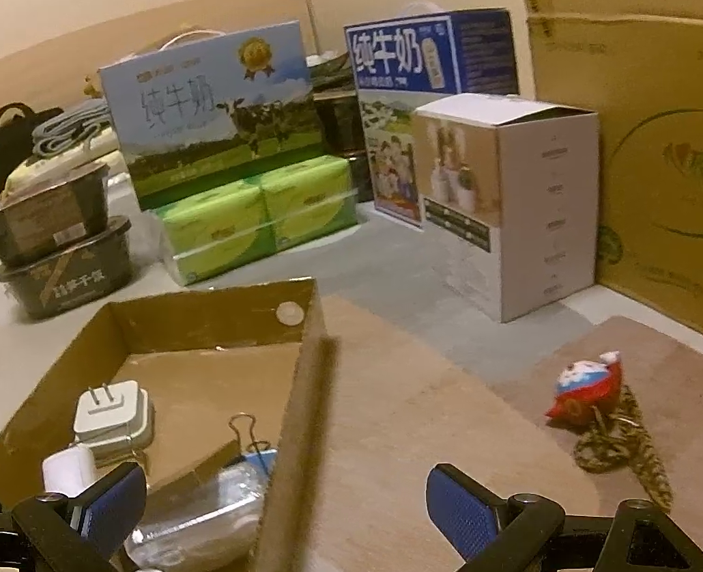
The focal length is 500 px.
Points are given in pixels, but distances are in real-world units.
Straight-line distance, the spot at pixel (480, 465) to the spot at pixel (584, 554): 251 millimetres.
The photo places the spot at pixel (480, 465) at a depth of 317 millimetres.
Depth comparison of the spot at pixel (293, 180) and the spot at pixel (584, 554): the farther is the spot at pixel (293, 180).
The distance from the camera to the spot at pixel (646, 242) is 434 millimetres.
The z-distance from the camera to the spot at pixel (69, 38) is 1372 millimetres.
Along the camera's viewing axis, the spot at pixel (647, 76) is 366 millimetres out.
